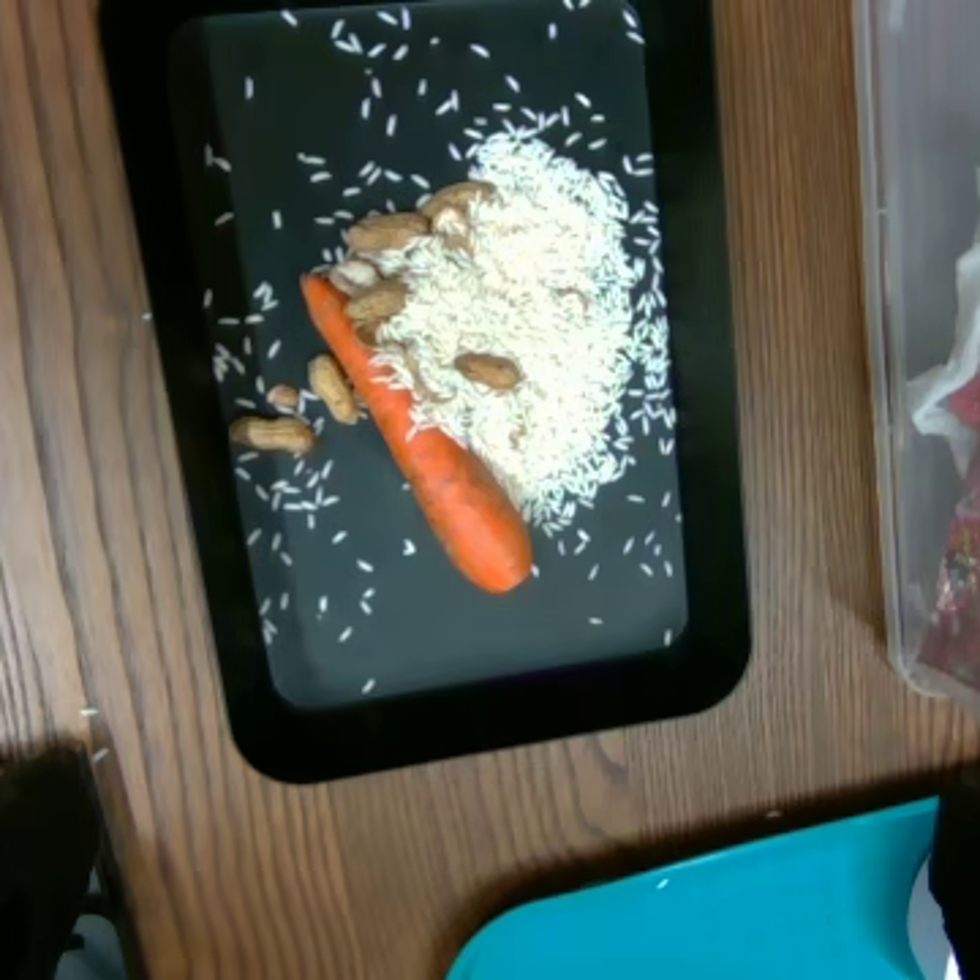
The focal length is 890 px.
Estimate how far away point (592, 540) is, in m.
0.342
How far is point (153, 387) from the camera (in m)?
0.306
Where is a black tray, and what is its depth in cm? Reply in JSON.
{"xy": [564, 657], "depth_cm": 35.1}
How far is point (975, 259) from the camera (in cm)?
31.3
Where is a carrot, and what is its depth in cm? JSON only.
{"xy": [475, 521], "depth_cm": 31.1}
